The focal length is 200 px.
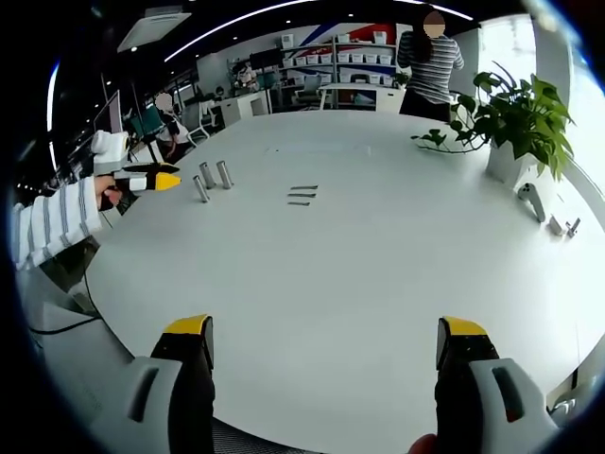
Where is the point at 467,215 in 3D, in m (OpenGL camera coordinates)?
(0.286, 0.031, -0.296)

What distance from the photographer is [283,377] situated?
6.29 inches

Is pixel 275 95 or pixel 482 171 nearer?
pixel 482 171

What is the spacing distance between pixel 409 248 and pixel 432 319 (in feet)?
0.354

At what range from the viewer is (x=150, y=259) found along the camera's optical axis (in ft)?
0.941

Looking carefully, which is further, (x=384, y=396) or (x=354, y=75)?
(x=354, y=75)

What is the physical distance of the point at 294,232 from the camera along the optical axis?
30.3cm

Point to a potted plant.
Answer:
[514,114]

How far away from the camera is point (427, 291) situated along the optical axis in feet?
0.692

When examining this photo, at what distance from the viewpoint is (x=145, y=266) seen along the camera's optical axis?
0.276 metres

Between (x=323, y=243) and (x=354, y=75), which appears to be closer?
(x=323, y=243)

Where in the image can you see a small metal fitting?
[528,200]

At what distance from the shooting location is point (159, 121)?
123.2cm

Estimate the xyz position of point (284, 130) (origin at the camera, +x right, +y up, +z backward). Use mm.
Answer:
(-119, 390, -701)

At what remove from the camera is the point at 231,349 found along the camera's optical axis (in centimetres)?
18.2

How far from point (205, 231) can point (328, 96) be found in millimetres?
5127

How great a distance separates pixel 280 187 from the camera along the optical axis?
15.69 inches

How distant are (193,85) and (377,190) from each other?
256.28 inches

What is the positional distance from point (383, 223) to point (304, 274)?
0.477 feet
